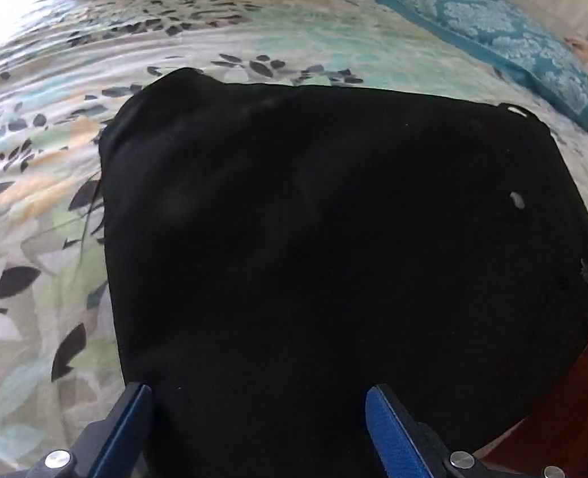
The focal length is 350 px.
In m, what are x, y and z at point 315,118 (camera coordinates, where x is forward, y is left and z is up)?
(0.195, -0.014, 0.070)

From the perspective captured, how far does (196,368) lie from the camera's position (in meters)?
0.120

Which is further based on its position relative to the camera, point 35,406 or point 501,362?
point 501,362

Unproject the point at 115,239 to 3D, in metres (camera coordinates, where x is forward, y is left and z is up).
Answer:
(0.149, 0.083, 0.002)

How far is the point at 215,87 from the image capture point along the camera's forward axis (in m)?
0.212

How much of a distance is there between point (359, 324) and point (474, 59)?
754mm

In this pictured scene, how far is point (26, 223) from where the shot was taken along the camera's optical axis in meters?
0.174

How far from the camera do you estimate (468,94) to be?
0.436 m

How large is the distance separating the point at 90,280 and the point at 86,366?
4.6 cm

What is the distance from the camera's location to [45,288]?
0.491ft

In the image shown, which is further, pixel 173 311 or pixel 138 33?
pixel 138 33

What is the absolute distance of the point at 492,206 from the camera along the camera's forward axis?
186 millimetres

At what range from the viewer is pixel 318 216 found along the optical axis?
0.527 feet

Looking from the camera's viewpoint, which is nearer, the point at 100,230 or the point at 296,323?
the point at 296,323

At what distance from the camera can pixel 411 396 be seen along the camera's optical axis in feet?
0.406

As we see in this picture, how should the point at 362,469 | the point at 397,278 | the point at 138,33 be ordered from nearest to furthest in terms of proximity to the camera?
the point at 362,469, the point at 397,278, the point at 138,33

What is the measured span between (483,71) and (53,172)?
70.9 cm

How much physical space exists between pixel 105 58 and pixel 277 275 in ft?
1.355

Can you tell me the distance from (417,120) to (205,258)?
15.5 centimetres

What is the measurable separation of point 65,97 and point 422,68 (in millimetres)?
482

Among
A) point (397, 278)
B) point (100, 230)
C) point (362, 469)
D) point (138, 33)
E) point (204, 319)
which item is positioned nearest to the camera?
point (362, 469)

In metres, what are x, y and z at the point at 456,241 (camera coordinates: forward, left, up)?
(0.168, -0.084, 0.002)

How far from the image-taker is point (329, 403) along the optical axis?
11.9 centimetres
